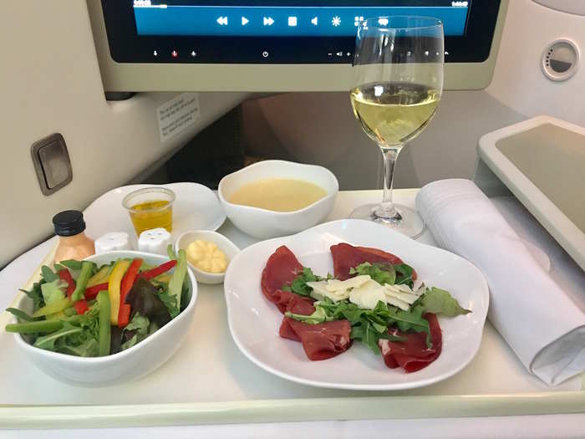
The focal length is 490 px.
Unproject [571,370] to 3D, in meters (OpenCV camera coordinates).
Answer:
(0.23, 0.12, 0.40)

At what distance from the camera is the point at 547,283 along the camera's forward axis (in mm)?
422

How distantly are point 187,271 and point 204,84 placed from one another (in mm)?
324

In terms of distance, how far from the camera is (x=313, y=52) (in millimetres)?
652

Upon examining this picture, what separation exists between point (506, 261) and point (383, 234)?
0.14 m

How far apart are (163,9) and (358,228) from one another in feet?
1.20

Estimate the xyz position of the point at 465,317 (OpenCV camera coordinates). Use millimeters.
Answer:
(154, 87, 439)

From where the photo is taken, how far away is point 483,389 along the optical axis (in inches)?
15.7

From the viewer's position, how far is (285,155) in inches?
50.5

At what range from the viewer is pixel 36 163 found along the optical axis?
0.55 meters

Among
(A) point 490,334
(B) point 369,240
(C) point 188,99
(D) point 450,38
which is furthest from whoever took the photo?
(C) point 188,99

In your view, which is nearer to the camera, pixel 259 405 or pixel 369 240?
pixel 259 405

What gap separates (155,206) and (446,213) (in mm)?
346

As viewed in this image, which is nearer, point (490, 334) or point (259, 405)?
point (259, 405)

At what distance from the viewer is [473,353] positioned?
0.39 m

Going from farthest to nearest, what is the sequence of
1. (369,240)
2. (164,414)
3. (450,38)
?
(450,38) → (369,240) → (164,414)

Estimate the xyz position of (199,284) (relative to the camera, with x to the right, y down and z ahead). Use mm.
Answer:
(-97, 68, 513)

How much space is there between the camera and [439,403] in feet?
1.24

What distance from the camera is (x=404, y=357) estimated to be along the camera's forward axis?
394 millimetres

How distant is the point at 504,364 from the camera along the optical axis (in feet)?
1.38

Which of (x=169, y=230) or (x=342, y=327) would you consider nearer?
(x=342, y=327)

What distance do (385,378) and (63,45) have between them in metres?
0.51

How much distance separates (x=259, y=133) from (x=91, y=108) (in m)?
0.66
